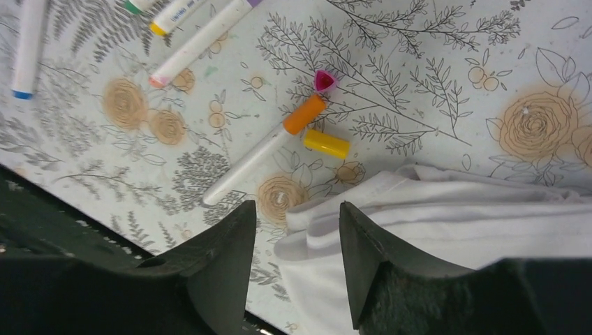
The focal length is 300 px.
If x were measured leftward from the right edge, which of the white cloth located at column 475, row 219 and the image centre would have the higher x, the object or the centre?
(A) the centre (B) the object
(A) the centre

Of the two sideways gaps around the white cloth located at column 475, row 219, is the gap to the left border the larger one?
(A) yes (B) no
(A) yes

